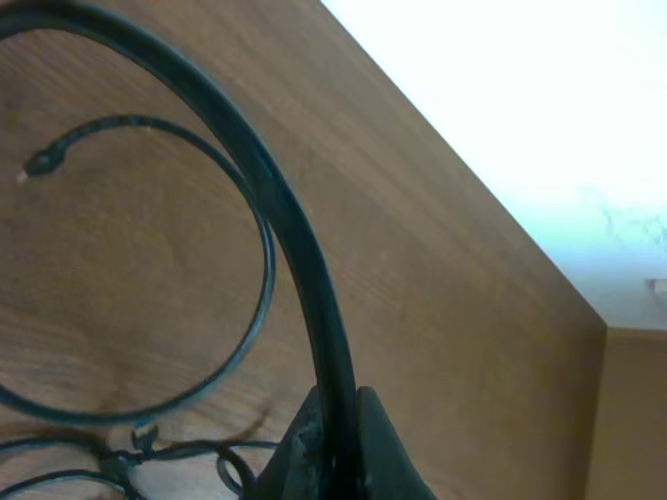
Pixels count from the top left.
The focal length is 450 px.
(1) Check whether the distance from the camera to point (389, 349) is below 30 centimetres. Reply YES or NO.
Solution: NO.
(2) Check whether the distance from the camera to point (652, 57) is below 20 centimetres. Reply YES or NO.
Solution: NO.
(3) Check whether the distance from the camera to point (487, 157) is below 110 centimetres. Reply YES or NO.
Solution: YES.
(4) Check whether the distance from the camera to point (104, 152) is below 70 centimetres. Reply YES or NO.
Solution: YES.
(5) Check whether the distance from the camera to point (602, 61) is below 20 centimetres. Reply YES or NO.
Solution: NO.
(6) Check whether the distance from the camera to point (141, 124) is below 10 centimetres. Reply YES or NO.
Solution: NO.
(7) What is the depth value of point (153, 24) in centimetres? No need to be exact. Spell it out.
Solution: Thirty-six centimetres.
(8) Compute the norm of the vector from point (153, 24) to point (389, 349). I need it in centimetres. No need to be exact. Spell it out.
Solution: Thirty-nine centimetres.
